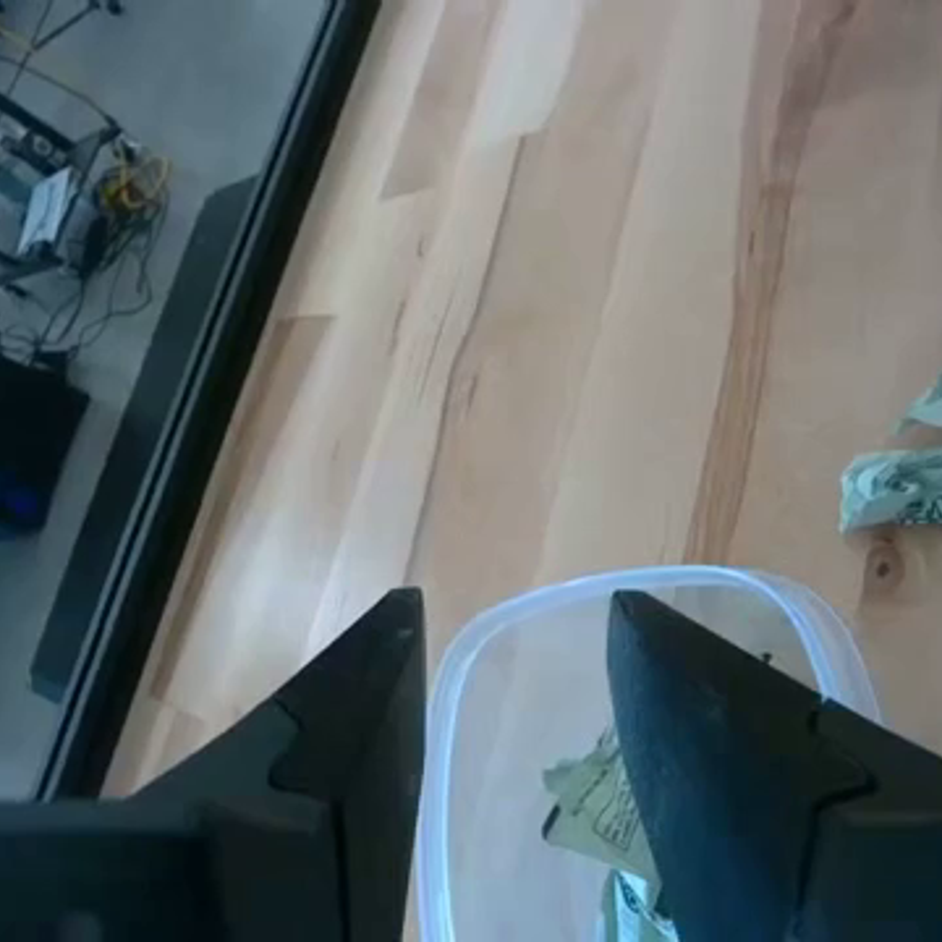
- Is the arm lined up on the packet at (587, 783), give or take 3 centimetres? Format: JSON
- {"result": false}
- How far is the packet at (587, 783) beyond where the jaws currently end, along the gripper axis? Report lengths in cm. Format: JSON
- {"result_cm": 3.7}
